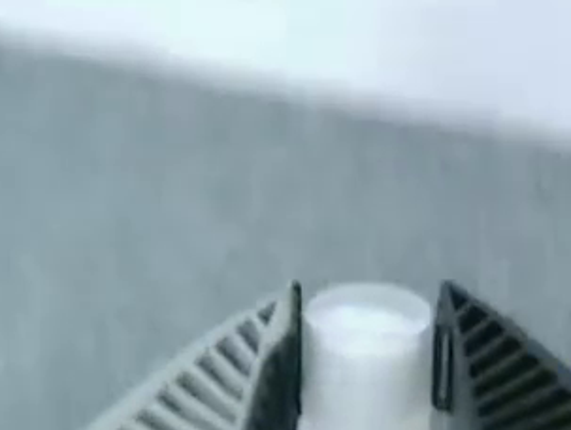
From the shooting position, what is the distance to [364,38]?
474 mm

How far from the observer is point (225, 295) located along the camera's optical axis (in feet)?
1.369

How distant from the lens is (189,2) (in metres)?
0.473

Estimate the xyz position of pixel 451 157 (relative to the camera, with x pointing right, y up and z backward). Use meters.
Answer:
(0.097, 0.034, -0.490)

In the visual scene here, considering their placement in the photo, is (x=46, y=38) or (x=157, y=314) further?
(x=46, y=38)

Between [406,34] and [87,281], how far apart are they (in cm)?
21.2

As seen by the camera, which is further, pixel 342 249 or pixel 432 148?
pixel 432 148

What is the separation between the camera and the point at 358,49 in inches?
18.94

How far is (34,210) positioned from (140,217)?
50mm

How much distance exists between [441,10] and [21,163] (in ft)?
0.764

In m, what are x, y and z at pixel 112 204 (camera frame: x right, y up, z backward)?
(-0.086, 0.005, -0.445)

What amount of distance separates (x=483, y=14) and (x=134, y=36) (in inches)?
7.75

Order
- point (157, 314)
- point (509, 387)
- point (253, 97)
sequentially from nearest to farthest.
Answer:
point (509, 387)
point (157, 314)
point (253, 97)

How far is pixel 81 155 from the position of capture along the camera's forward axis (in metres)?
0.464

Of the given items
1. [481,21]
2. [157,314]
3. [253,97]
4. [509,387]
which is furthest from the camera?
[253,97]

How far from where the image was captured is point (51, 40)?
505 mm

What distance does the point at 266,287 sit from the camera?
0.422 meters

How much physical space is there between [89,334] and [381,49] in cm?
21.8

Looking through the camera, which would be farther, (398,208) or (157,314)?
(398,208)

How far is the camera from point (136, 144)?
0.472 m

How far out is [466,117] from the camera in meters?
0.507

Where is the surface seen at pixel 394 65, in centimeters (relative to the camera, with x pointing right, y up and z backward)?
(6.3, 8.7, -48.6)

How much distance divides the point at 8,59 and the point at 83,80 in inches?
1.71
